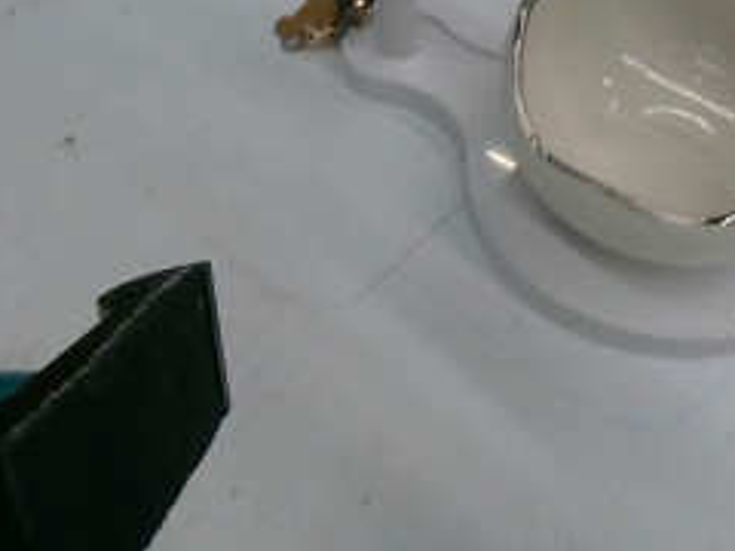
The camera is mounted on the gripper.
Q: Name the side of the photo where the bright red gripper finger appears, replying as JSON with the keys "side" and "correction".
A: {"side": "left", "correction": "The gripper finger is black or very dark, not bright red."}
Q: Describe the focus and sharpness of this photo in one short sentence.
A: The photo is somewhat soft and grainy, with little fine detail.
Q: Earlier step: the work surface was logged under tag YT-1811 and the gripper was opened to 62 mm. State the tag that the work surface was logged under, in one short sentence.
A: The work surface was logged under tag YT-1811.
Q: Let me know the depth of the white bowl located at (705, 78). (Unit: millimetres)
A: The white bowl located at (705, 78) sits about 263 millimeters away.
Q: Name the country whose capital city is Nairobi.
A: Kenya
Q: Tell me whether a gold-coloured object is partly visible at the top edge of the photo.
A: Yes, it is.
